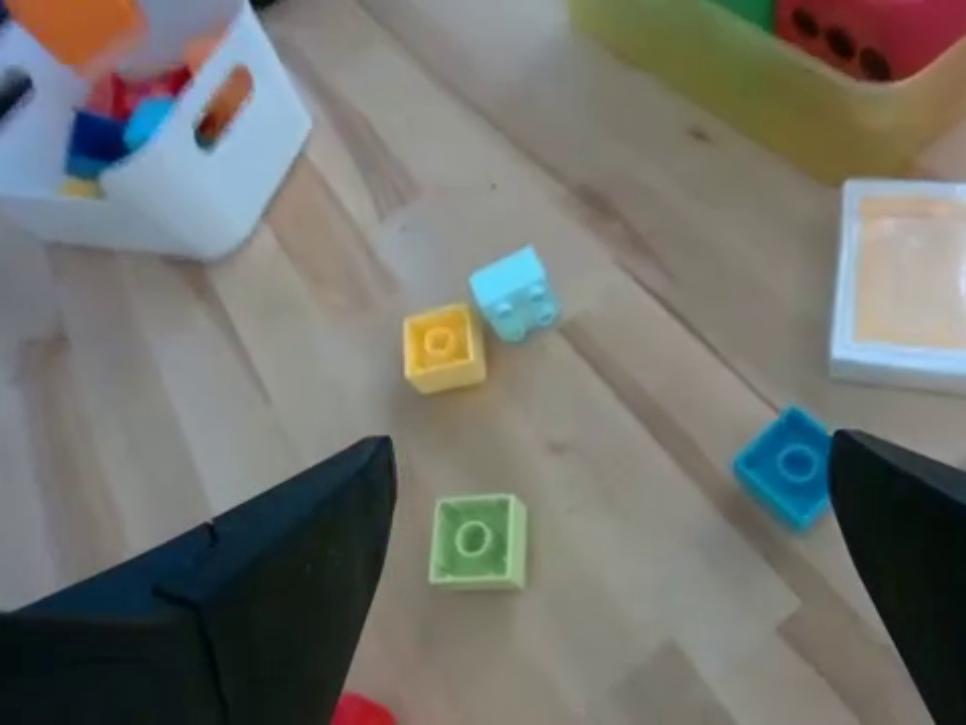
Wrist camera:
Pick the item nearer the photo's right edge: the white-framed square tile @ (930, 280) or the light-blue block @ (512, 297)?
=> The white-framed square tile
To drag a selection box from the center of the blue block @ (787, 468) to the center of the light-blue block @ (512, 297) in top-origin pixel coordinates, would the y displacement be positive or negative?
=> Negative
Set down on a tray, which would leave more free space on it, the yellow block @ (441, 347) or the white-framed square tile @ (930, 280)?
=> The yellow block
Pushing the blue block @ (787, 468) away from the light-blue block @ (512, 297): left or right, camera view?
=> Right
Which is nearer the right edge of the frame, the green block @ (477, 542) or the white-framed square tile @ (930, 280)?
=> The white-framed square tile
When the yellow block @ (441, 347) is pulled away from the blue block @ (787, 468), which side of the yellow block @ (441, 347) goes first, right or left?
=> Left
